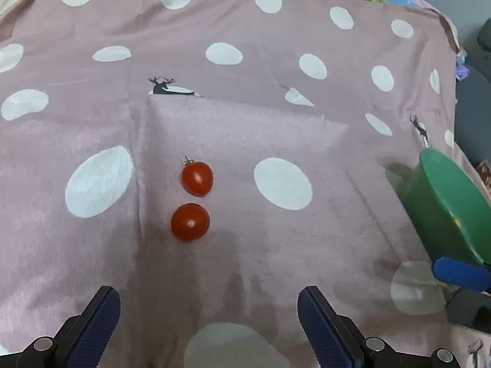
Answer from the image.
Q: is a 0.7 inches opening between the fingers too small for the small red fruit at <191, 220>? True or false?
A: true
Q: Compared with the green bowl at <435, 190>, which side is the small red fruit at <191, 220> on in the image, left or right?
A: left
